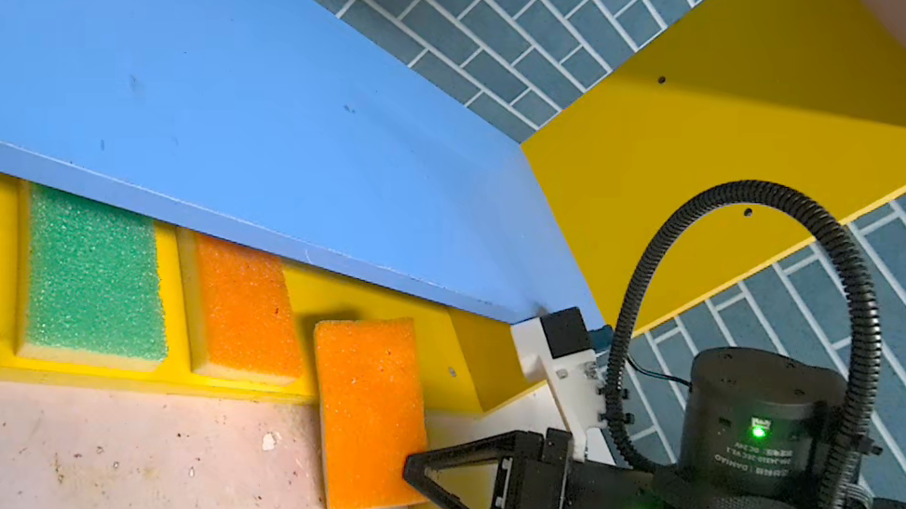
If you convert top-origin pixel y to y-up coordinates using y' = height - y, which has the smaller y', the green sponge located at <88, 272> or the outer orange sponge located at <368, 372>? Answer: the outer orange sponge
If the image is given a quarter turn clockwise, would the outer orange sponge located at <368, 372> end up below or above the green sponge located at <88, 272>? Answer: below
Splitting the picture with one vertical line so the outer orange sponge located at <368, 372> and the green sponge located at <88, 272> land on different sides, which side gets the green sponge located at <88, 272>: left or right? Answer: left
